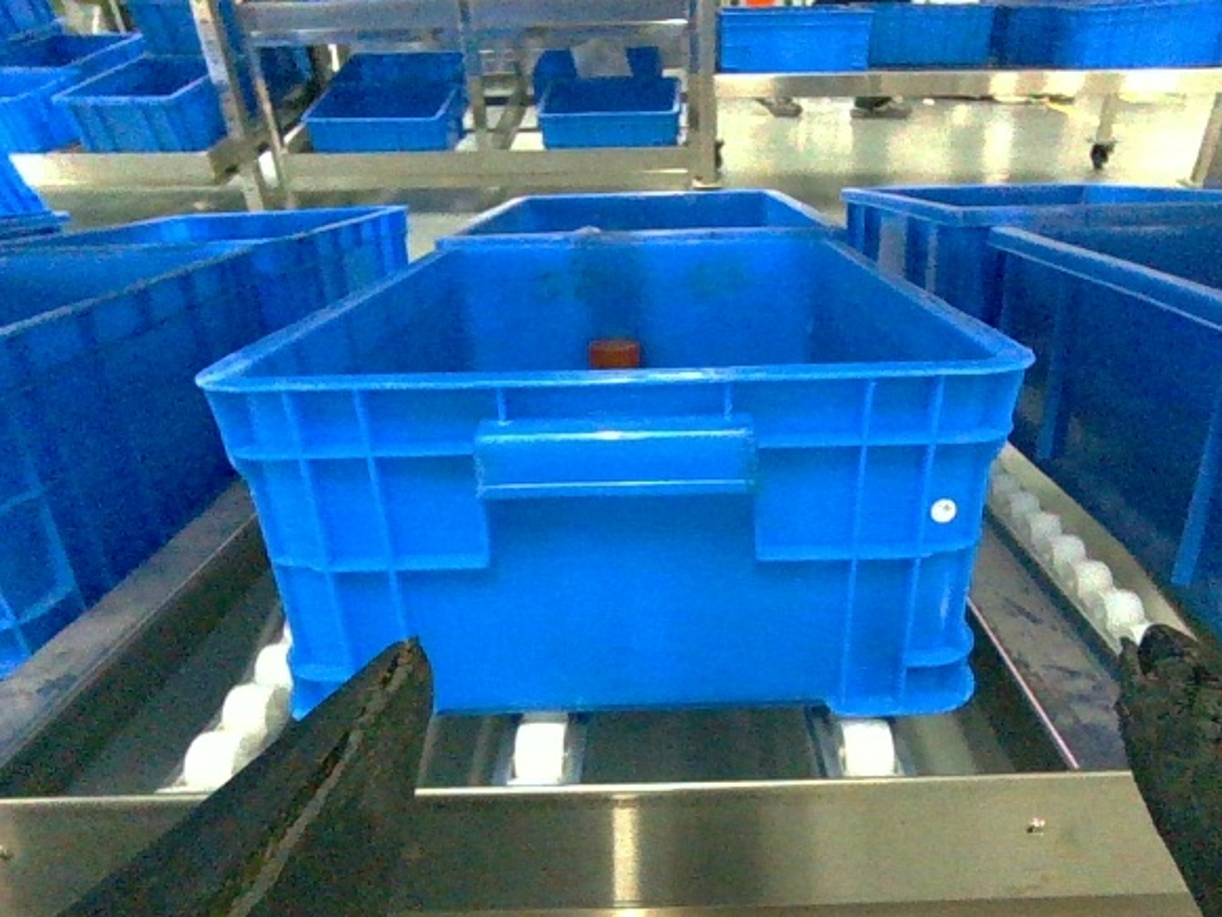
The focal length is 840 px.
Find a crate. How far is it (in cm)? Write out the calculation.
Position in the image: (613, 507)
Endpoints: (230, 455), (995, 455)
Size in pixels = 995 - 230 = 765 px
Actual size ~ 29.5 cm
Depth = focal length * actual size / size in pixels = 840 * 29.5 / 765 = 32.4 cm
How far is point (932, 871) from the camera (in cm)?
31.7
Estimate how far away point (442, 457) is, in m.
0.317
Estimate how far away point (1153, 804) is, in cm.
10.1
